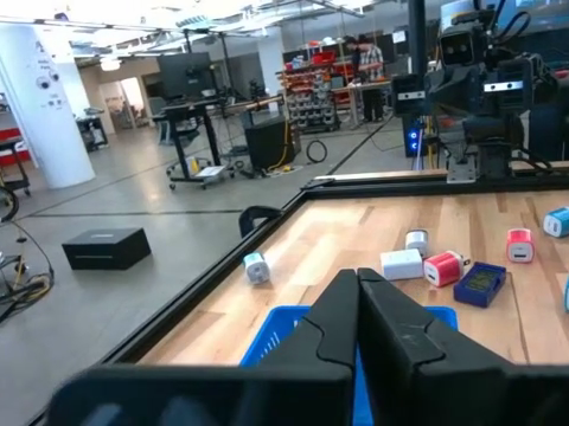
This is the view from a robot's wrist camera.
(1) Getting the blue tray seen at column 285, row 315 to the blue block seen at column 477, row 289 means moving it which way on screen, right or left?
Solution: right
(2) Avoiding the blue block seen at column 477, row 289: gripper up or down in frame?
Solution: up
